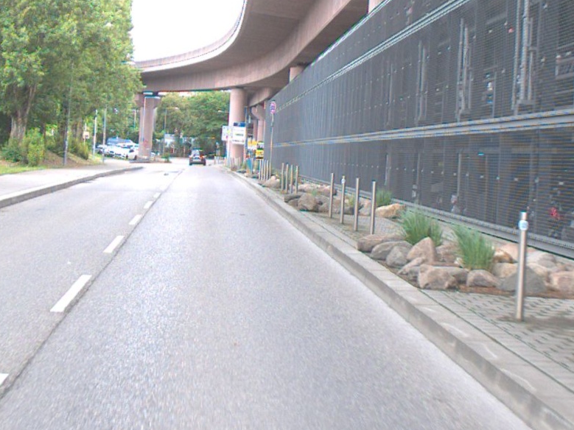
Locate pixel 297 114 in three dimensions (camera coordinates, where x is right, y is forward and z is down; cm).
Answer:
(60, 7202, -580)

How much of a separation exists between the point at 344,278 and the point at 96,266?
318 cm

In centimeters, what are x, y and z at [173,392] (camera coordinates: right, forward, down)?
(-73, 762, 107)

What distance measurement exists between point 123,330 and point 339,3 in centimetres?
4812

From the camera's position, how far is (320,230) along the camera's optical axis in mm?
21173

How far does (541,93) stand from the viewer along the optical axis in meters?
18.8

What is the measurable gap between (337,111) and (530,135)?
29991 mm

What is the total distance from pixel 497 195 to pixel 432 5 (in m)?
8.39

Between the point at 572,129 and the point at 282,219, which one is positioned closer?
the point at 572,129

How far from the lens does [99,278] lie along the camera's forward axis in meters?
13.9

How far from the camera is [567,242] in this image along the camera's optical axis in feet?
56.5

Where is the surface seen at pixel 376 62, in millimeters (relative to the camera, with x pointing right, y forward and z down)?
(2872, 38049, -4665)

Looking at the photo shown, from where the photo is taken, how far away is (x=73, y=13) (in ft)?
199

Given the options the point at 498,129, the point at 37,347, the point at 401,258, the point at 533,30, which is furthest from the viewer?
the point at 498,129

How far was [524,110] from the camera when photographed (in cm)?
1992

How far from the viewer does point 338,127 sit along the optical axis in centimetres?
4864

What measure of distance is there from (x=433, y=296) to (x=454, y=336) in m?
2.30

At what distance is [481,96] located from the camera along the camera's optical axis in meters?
23.2

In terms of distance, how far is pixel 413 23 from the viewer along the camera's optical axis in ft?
103

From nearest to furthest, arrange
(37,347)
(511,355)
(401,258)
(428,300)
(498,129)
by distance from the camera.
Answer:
(511,355), (37,347), (428,300), (401,258), (498,129)

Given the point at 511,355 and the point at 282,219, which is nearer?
the point at 511,355

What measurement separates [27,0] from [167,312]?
51.5 m

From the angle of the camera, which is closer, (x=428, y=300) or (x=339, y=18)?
(x=428, y=300)
